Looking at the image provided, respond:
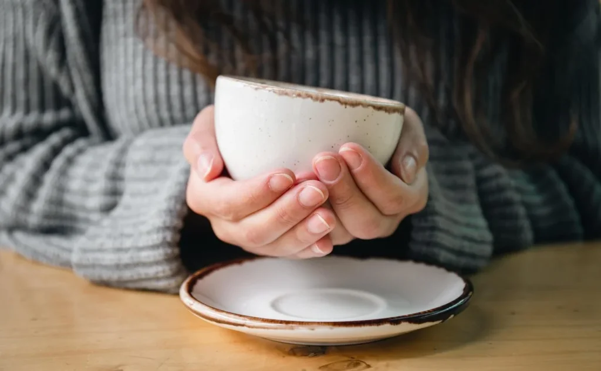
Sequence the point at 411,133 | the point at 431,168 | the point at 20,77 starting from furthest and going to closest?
the point at 20,77 → the point at 431,168 → the point at 411,133

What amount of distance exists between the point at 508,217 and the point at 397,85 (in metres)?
0.20

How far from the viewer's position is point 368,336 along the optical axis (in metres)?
0.32

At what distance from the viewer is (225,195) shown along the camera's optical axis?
0.39m

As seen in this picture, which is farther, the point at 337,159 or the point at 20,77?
the point at 20,77

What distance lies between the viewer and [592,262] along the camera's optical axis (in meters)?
0.56

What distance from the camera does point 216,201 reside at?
40 cm

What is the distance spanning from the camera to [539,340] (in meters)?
0.37

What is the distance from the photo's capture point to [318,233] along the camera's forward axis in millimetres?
373

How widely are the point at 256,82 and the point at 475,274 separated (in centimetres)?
29

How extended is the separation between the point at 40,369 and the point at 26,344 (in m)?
0.05

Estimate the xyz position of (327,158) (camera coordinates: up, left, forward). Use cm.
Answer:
(2, -2, 35)

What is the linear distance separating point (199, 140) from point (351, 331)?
20 centimetres

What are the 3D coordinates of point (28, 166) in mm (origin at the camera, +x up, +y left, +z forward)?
(22, 314, 625)

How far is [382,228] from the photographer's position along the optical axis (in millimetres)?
427

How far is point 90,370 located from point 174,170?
0.23m

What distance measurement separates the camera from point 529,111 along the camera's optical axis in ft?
2.18

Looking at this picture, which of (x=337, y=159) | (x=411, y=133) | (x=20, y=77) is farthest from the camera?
(x=20, y=77)

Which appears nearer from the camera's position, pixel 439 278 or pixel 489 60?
pixel 439 278

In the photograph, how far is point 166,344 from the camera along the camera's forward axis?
37 cm

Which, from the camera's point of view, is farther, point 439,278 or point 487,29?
point 487,29

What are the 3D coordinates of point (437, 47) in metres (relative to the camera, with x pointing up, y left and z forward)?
(0.16, -0.16, 0.64)

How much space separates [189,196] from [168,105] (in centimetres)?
23
